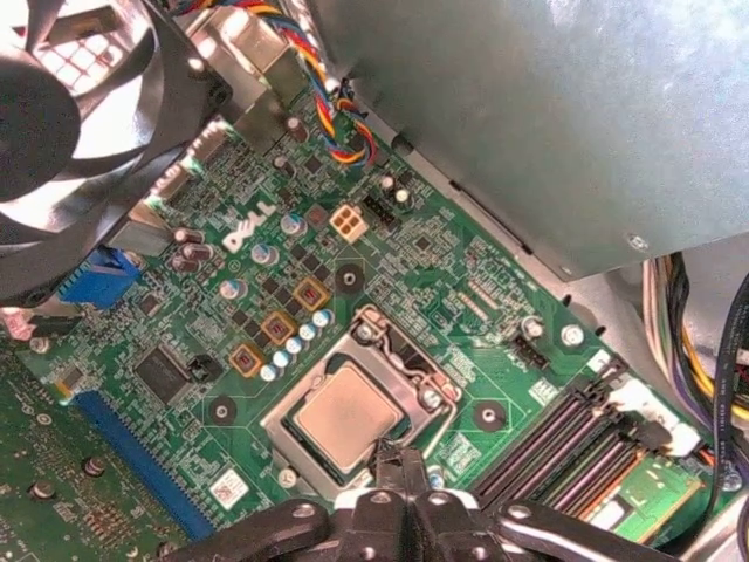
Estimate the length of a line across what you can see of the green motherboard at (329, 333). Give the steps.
Physical span ≈ 16.4 cm
Opposite edges: (182, 491), (453, 202)
Span in pixels = √((453 - 182)² + (491 - 202)²) = 396 px
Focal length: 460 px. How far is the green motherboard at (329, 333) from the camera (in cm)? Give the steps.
Depth = focal length · physical span / span in pixels = 460 · 16.4 / 396 = 19.1 cm
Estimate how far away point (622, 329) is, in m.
0.185
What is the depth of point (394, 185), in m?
0.180
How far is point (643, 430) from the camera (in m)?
0.153
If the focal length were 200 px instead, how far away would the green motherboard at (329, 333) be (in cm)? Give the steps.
Depth = focal length · physical span / span in pixels = 200 · 16.4 / 396 = 8.3 cm
